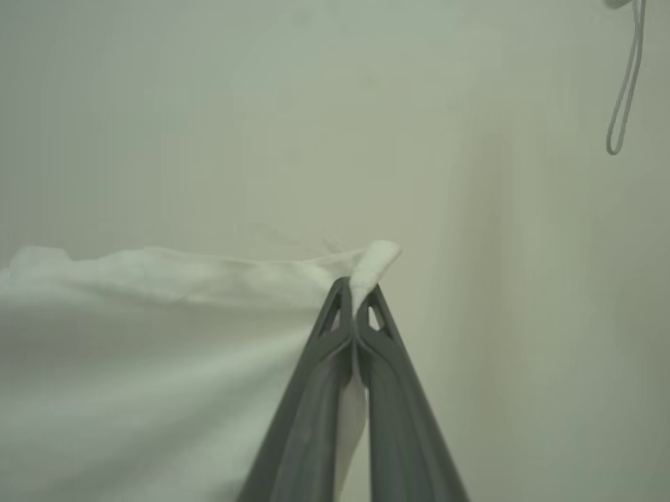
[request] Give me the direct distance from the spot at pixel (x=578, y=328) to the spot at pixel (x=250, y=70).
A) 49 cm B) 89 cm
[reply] A) 49 cm
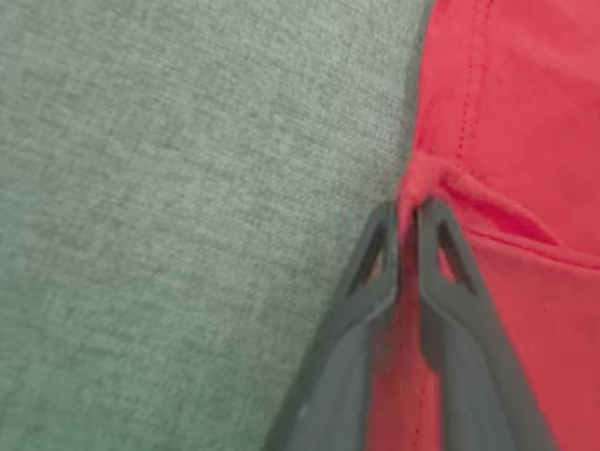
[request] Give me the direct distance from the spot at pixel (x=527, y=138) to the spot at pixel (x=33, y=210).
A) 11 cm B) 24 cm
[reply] A) 11 cm
